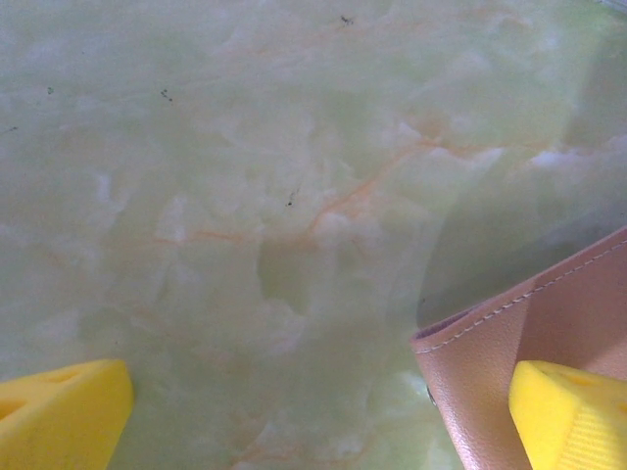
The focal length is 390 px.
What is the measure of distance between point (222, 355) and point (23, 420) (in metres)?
0.042

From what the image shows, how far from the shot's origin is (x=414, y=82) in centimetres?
10.7

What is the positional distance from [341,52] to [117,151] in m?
0.065

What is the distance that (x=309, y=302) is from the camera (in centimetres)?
10.0

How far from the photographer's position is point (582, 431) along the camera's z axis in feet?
0.216

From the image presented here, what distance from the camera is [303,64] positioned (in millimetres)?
105

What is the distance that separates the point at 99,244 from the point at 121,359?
0.097 feet

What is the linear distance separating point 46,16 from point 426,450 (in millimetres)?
151

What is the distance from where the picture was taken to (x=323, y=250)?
4.00 inches

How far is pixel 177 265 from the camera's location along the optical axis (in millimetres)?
98

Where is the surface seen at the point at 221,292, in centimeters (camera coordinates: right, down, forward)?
(-2.3, 1.5, 9.8)

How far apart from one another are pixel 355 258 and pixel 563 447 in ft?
0.189

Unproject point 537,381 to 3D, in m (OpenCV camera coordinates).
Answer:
(0.046, 0.030, 0.079)

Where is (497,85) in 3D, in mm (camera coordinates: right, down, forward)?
(52, -43, 109)

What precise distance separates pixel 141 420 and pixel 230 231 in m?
0.052

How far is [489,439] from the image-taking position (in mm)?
88

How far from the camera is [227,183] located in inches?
3.96

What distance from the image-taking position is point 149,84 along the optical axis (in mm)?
100
